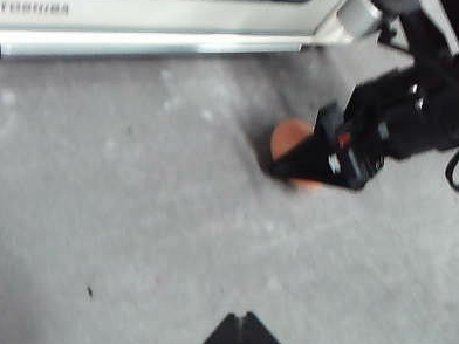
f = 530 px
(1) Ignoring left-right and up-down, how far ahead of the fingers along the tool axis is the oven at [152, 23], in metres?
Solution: approx. 0.293 m
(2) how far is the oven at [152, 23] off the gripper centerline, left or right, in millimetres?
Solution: left: 64 mm
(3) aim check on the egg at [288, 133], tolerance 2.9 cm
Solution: no
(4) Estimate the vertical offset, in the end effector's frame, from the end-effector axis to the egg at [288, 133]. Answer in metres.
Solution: down: 0.031 m
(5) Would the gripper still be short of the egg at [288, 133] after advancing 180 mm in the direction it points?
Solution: yes
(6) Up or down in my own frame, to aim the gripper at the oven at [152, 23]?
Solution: up
